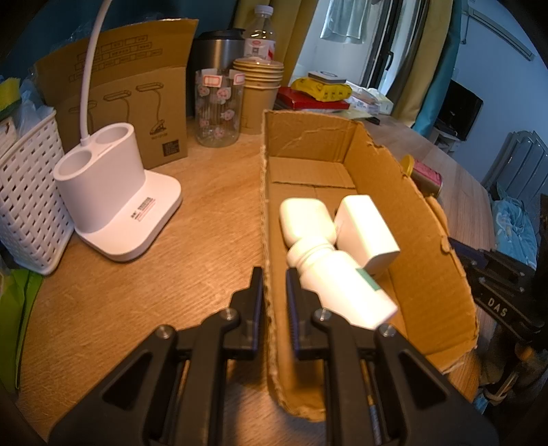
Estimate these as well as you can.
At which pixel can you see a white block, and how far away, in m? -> [366, 230], 0.134 m
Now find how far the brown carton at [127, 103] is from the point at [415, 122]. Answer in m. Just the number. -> 1.255
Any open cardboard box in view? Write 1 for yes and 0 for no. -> 1
